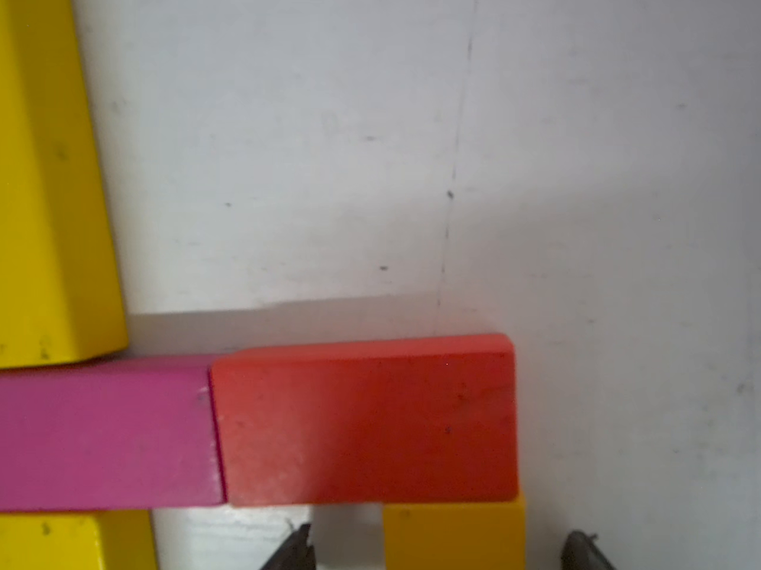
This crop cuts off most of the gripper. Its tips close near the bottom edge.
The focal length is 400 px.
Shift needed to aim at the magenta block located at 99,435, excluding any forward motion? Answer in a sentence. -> I'd say 72 millimeters to the left and 32 millimeters up.
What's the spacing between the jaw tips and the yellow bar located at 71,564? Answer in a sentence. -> It measures 84 millimeters.
